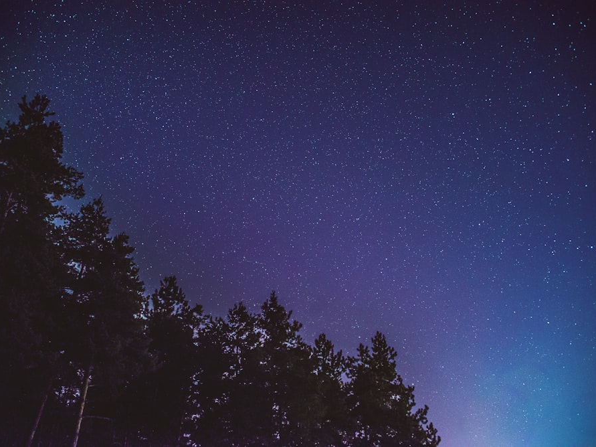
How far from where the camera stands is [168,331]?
27.7 m

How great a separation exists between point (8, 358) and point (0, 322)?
1841 millimetres

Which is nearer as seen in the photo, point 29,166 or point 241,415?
point 29,166

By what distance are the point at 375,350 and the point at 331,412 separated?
273 inches

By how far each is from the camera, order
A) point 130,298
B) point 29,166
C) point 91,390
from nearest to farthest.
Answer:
point 29,166, point 130,298, point 91,390

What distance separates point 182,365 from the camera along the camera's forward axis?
87.5ft

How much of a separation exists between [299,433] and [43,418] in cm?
1529

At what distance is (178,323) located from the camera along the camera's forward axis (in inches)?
1117

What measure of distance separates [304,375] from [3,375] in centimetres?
1656

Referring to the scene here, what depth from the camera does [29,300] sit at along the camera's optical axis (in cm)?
1543

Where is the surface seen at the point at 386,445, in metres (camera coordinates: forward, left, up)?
(26.42, -6.48, -16.22)

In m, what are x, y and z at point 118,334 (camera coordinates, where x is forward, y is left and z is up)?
(18.83, 9.07, -5.66)

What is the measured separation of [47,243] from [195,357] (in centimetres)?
1429

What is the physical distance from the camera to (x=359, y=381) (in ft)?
96.8

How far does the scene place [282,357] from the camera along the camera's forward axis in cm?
2587

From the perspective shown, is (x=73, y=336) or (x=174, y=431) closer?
(x=73, y=336)

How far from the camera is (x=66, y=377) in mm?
19181

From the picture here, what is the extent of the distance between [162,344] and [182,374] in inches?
107

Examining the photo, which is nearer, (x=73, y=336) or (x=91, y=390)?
(x=73, y=336)

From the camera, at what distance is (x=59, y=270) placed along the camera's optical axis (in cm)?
1945

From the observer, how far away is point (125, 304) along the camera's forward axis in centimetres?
1947

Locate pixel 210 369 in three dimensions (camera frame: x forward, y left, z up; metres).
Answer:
(26.34, 6.25, -10.43)

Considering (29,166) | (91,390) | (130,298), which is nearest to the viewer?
(29,166)
